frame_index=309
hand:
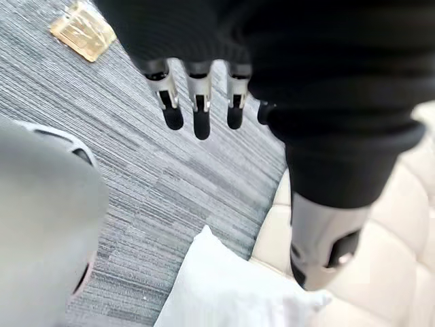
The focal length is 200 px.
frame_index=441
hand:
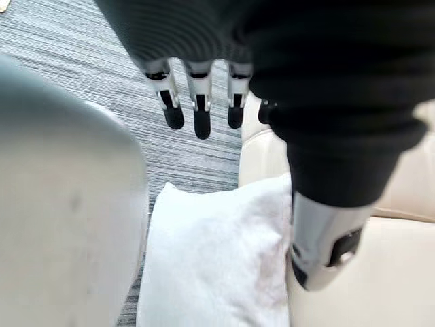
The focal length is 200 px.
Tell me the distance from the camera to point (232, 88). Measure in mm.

147 mm

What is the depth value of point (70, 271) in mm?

142 mm

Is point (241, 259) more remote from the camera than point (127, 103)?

no

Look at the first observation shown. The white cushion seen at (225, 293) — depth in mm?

450 mm

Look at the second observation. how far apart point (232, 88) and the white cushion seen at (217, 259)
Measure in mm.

277 mm

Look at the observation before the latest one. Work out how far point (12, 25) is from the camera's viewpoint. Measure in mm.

437 mm

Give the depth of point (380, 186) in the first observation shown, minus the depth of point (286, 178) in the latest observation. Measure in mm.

-284 mm

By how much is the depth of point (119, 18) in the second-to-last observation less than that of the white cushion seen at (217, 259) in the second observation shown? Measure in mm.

269 mm

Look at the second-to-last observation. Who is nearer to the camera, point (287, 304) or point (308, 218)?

point (308, 218)

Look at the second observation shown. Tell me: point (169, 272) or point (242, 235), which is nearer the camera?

point (242, 235)

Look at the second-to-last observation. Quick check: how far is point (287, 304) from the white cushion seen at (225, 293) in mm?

135 mm

